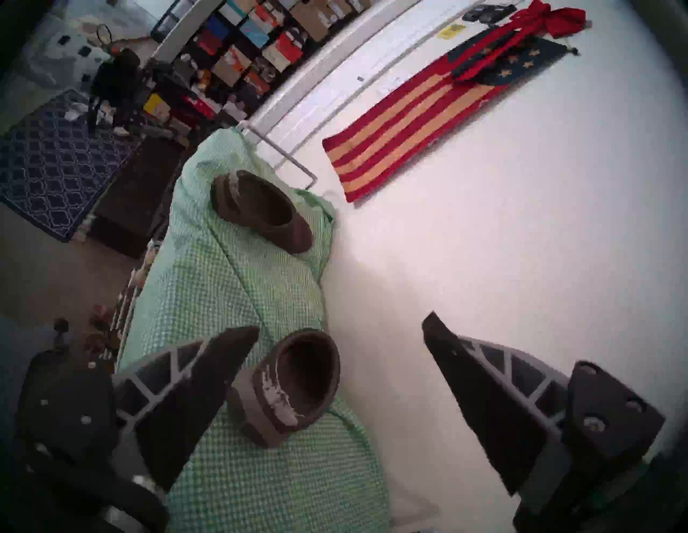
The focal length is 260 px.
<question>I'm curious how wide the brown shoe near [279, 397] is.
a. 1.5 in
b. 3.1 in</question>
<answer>b</answer>
